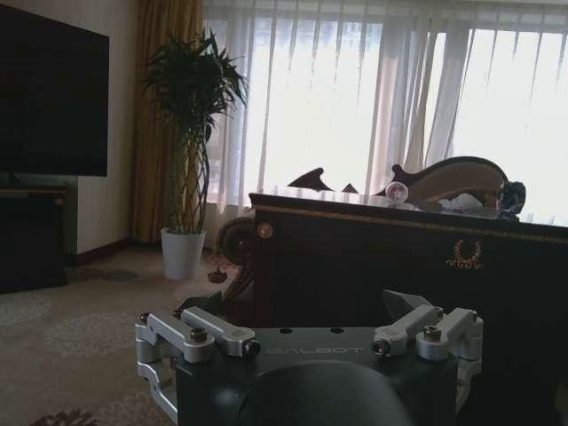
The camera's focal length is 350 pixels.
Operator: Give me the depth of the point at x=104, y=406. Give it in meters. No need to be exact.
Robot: 1.2 metres
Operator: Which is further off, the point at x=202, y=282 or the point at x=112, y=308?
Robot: The point at x=202, y=282
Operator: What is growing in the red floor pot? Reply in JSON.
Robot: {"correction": "The floor pot is white, not red", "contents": "a tall leafy plant with a braided trunk"}
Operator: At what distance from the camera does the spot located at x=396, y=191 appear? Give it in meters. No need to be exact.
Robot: 1.1 metres
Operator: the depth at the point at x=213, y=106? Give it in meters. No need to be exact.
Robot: 2.5 metres
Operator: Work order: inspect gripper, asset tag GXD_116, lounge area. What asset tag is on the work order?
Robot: Asset tag GXD_116
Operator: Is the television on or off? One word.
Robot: Off
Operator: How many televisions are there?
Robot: Just one
